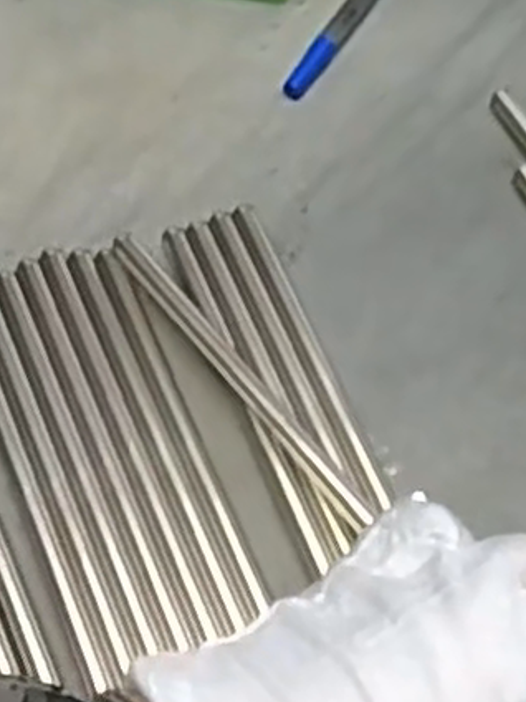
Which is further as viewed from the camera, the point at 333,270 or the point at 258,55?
the point at 258,55

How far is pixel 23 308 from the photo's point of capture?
1.185 ft

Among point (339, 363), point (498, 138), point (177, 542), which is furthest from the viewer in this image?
point (498, 138)

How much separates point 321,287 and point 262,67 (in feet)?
0.301

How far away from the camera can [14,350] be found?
13.89 inches

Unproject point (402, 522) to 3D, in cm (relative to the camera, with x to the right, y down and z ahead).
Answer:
(3.6, 4.4, 29.6)

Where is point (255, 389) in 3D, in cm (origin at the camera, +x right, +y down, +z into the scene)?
(-0.2, 1.2, 34.7)

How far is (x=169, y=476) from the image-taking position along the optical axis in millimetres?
332

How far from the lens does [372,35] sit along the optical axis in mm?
421

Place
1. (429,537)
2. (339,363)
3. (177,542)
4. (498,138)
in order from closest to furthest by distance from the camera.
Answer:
(429,537)
(177,542)
(339,363)
(498,138)

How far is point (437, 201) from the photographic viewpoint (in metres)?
0.389

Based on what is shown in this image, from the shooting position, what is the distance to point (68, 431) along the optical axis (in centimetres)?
33.8

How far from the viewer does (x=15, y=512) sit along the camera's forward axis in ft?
1.064

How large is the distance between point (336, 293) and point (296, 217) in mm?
31

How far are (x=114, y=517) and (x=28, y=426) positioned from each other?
0.128ft

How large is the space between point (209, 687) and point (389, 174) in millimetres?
202

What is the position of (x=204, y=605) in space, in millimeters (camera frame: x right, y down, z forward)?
(-16, 69, 310)

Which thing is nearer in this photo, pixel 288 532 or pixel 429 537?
pixel 429 537

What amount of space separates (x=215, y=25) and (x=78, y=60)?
0.050 m

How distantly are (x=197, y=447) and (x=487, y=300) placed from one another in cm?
10.4

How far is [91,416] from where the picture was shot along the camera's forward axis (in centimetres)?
34.1

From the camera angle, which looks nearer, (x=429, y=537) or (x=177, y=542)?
(x=429, y=537)

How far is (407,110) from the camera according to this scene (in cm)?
40.7
